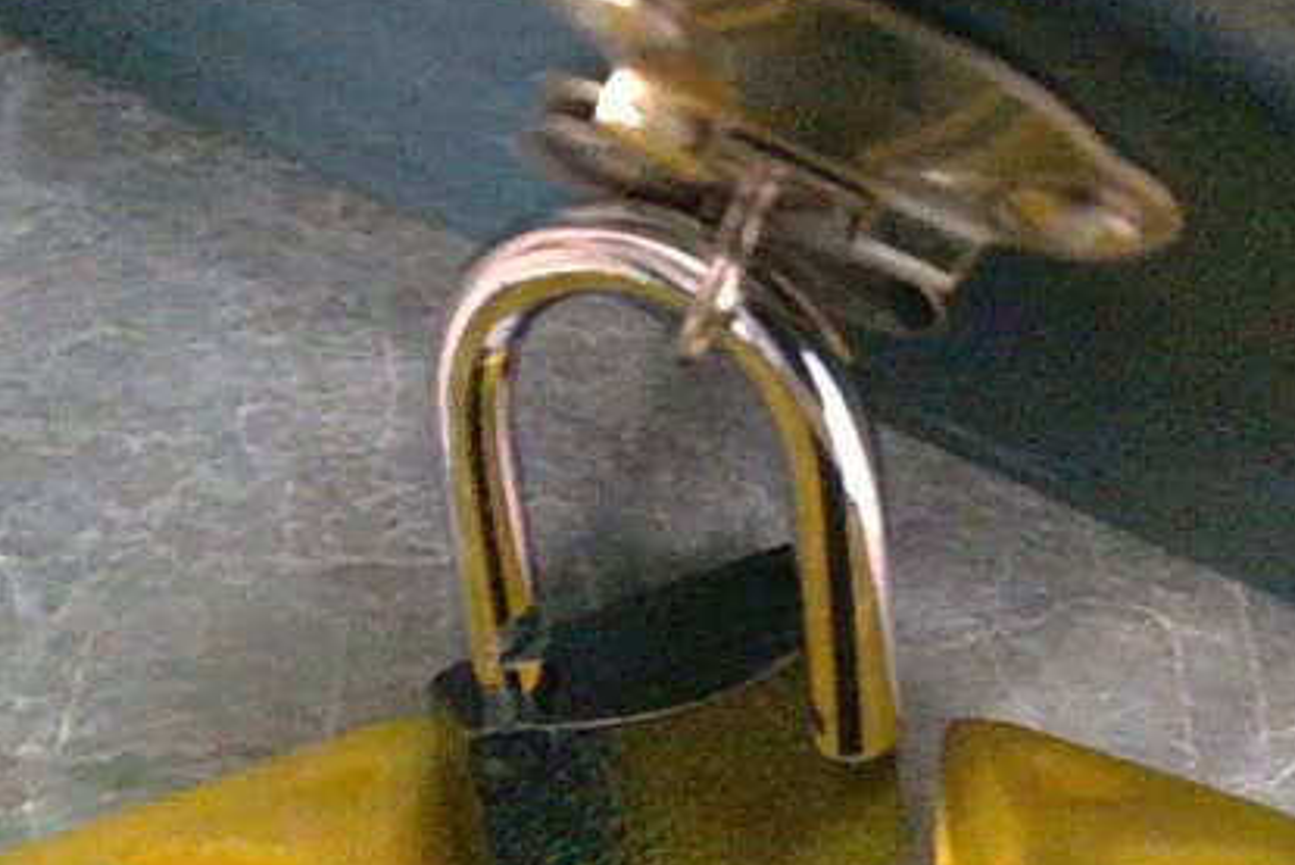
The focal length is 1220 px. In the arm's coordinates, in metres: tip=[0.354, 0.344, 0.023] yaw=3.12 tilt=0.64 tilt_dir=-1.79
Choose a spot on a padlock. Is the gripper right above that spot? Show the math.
Padlock: at (672, 766)
Spot straight below the gripper: (713, 779)
Gap right in the picture ≈ -0.005 m
Gap up in the picture ≈ 0.004 m
Picture right, in the arm's axes = (cos(yaw), sin(yaw)) = (cos(3.12), sin(3.12)) = (-1.000, 0.022)
Picture up, in the arm's axes = (-sin(yaw), cos(yaw)) = (-0.022, -1.000)
Move = gap right × picture right + gap up × picture up = -0.005 × (-1.000, 0.022) + 0.004 × (-0.022, -1.000) = (0.005, -0.004) m
New position = tip + move = (0.354, 0.344) + (0.005, -0.004) = (0.359, 0.340) m
Distance to move = √(0.005² + (-0.004)²) = 0.006 m
Lined up (within 0.02 m)? 0.006 < 0.02, so yes
